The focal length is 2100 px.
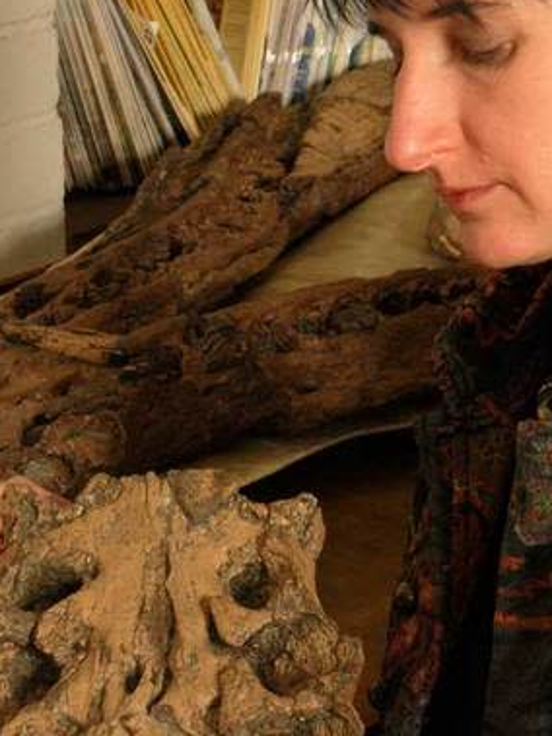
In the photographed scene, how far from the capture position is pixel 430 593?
4.55ft

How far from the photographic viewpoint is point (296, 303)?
2.08 m

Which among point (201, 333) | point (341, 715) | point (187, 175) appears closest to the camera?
point (341, 715)

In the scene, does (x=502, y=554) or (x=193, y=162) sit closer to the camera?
(x=502, y=554)

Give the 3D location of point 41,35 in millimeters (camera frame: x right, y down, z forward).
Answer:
(-269, -382, 2426)

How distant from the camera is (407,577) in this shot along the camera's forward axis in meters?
1.42

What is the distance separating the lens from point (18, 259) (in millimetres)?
2468

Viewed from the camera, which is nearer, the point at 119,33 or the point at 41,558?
the point at 41,558

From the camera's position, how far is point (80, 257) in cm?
221

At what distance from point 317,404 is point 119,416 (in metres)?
0.27

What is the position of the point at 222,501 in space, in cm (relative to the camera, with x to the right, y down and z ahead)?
(-3, 8, 120)

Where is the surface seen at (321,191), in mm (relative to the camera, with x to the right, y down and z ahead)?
(54, -209, 2485)

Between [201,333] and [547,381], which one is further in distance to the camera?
[201,333]

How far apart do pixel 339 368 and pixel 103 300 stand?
25 cm

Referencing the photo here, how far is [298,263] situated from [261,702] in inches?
53.6

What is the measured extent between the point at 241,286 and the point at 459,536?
0.96m

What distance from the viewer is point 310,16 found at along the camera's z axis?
2.83m

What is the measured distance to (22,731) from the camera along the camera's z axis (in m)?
1.09

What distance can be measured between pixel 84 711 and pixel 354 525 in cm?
96

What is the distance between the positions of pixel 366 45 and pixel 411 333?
2.91ft

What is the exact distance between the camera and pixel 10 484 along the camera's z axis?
4.44 ft

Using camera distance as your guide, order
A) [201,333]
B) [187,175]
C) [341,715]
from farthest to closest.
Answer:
[187,175], [201,333], [341,715]

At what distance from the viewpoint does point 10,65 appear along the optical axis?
2398 mm
